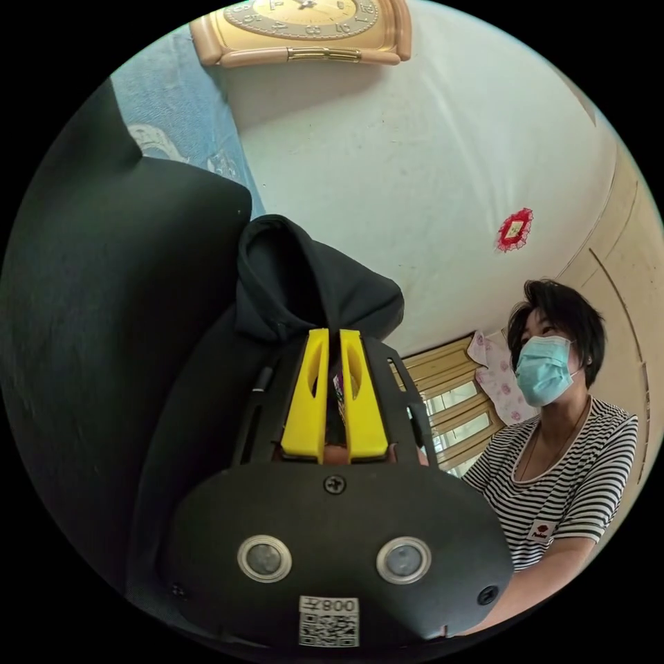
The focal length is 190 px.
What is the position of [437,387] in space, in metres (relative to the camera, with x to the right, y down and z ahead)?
(1.066, 0.495, 1.803)

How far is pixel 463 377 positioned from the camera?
5.905 feet

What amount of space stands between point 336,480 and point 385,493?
0.015 metres

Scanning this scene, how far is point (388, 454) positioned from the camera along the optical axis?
0.062m

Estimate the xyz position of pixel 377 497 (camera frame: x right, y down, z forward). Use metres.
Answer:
(0.012, 0.044, 0.043)

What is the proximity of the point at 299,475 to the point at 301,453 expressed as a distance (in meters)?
0.013

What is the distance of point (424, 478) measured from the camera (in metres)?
0.046

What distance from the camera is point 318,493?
4.4 cm

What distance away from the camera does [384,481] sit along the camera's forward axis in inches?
1.85

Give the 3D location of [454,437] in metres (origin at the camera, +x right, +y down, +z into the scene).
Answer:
(1.241, 1.003, 1.620)

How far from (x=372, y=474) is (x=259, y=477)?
1.33 inches

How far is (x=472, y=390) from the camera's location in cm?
174.7

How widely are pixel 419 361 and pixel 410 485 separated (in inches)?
82.24

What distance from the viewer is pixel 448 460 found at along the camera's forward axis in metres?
1.540

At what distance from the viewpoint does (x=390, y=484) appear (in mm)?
46

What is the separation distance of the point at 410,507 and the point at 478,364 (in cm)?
238.9

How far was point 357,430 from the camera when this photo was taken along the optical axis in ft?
0.225

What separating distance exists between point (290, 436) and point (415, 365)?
205.6 centimetres
